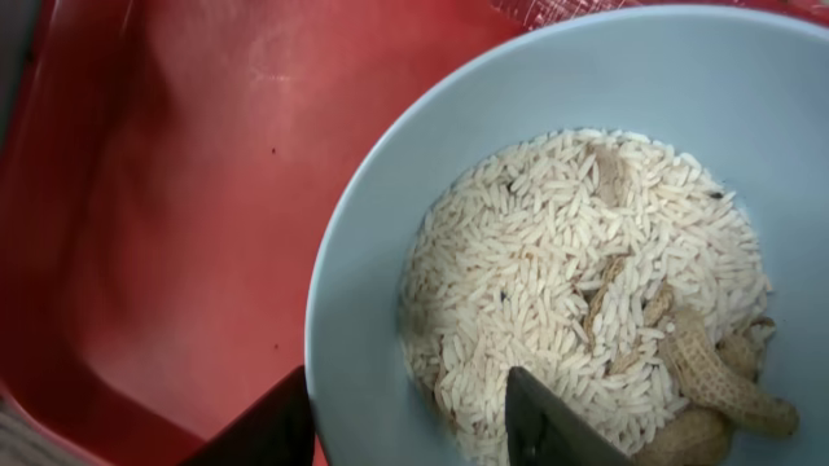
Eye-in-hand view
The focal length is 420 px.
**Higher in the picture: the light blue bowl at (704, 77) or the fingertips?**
In the picture, the light blue bowl at (704, 77) appears higher than the fingertips.

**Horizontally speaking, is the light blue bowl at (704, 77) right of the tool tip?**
Yes.

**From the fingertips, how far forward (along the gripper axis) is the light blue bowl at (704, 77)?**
The light blue bowl at (704, 77) is 1.2 cm ahead.

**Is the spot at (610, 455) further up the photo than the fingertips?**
No.

